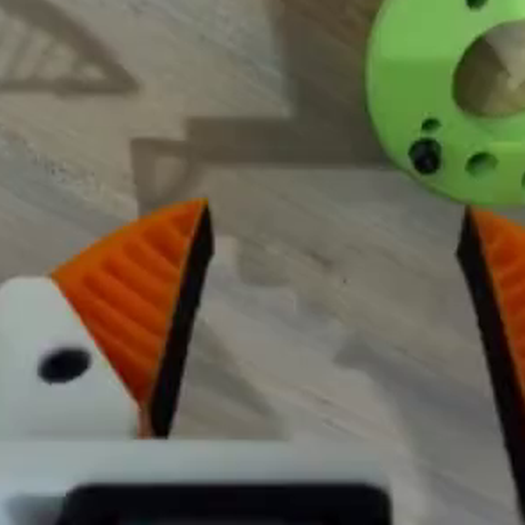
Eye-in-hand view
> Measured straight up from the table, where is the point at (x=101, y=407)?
152 millimetres
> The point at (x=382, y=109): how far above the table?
15 millimetres
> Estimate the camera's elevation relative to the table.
213 millimetres
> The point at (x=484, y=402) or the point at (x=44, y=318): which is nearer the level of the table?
the point at (x=484, y=402)
